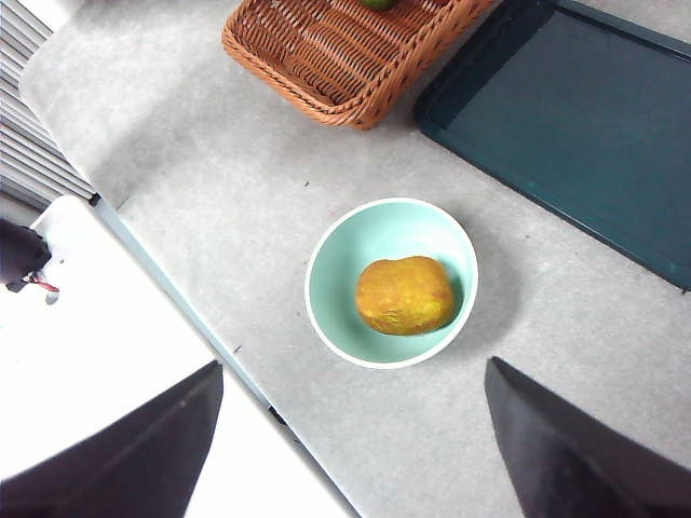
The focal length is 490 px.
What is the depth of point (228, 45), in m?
0.449
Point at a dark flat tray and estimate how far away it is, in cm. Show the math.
Pixel: (572, 119)
Edge pixels: (545, 209), (650, 31)
Span in the image = sqrt((650 - 545)^2 + (209 - 31)^2) = 207 px
Actual span: about 16.6 cm
Depth = focal length * actual span / span in the image = 490 * 16.6 / 207 = 39.3 cm
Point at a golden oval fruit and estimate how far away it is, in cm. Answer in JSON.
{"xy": [405, 295], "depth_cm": 32.9}
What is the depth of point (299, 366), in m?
0.386
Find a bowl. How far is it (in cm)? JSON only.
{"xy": [324, 270], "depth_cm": 34.9}
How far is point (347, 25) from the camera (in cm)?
47.8
